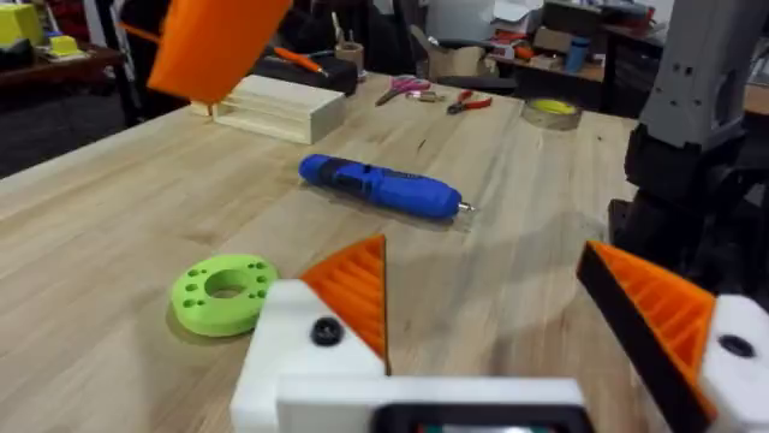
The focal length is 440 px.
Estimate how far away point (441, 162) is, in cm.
64.4
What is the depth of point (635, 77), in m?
1.315
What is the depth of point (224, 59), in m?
0.116
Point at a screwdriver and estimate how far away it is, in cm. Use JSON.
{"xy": [410, 193], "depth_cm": 49.7}
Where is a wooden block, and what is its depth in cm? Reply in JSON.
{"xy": [286, 110], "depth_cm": 67.0}
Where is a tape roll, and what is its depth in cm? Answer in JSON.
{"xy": [548, 113], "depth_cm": 78.4}
